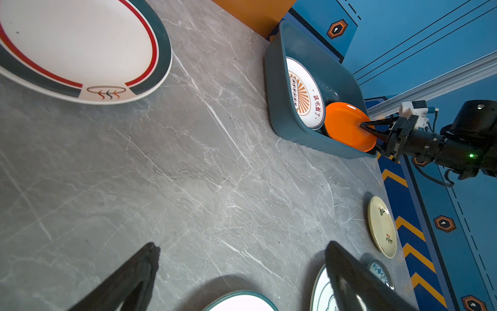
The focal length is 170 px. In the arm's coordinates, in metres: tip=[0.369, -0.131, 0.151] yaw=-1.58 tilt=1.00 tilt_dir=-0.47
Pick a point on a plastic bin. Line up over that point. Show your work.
Plastic bin: at (292, 44)
Spot straight below the gripper: (171, 241)
Error right in the picture ≈ 0.205 m
Error up in the picture ≈ 0.388 m
Picture right, in the arm's axes = (cos(yaw), sin(yaw)) = (cos(-1.58), sin(-1.58)) = (-0.009, -1.000)
Picture up, in the arm's axes = (-sin(yaw), cos(yaw)) = (1.000, -0.009)
Move = error right × picture right + error up × picture up = 0.205 × (-0.009, -1.000) + 0.388 × (1.000, -0.009) = (0.386, -0.208) m
New position = tip + move = (0.369, -0.131) + (0.386, -0.208) = (0.755, -0.339) m
Distance to move = √(0.386² + (-0.208)²) = 0.438 m
Lined up before the move (within 0.02 m)? 0.438 ≥ 0.02, so no
